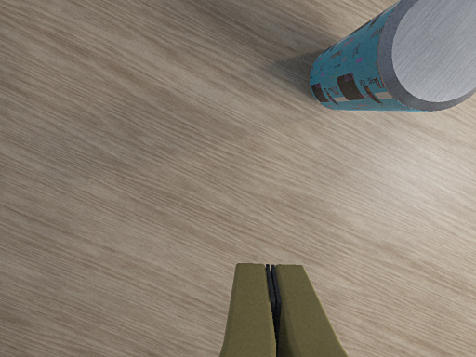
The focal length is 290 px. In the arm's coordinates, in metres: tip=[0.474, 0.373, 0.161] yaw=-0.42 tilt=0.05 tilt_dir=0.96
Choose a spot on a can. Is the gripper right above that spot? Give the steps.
Can: at (402, 59)
Where the gripper would land: (247, 168)
Error right in the picture ~ 0.058 m
Error up in the picture ~ 0.076 m
Picture right, in the arm's axes = (cos(yaw), sin(yaw)) = (cos(-0.42), sin(-0.42)) = (0.913, -0.408)
Picture up, in the arm's axes = (-sin(yaw), cos(yaw)) = (0.408, 0.913)
Move = error right * picture right + error up * picture up = 0.058 * (0.913, -0.408) + 0.076 * (0.408, 0.913) = (0.084, 0.046) m
Target = tip + move = (0.474, 0.373) + (0.084, 0.046) = (0.558, 0.419) m
Length of the move = sqrt(0.084**2 + 0.046**2) = 0.096 m
Lined up (within 0.02 m)? 0.096 >= 0.02, so no
